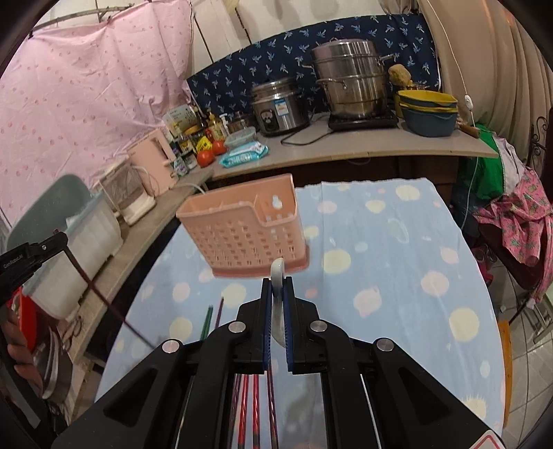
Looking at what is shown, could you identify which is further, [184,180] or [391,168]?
[184,180]

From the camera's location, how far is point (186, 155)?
0.94m

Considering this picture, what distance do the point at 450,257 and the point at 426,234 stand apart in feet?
0.22

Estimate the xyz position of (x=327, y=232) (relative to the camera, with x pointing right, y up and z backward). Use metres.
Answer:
(0.095, -0.002, -0.402)

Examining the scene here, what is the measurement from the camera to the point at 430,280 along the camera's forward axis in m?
0.26

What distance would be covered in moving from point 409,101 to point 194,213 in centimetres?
72.4

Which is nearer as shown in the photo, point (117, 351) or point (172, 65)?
point (117, 351)

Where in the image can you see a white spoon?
(277,304)

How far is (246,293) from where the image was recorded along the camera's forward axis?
347 millimetres

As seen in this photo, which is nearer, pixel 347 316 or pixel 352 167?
pixel 347 316

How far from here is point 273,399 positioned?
0.21 metres

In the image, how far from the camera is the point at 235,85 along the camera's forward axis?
3.395 feet

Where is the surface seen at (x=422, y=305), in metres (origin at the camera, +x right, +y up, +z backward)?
(0.201, -0.102, -0.236)

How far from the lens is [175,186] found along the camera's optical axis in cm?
78.0

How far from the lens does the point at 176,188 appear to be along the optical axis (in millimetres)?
753

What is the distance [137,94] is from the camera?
767 millimetres

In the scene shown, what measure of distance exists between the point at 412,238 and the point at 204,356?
0.38m

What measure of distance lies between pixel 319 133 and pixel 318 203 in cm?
47.7
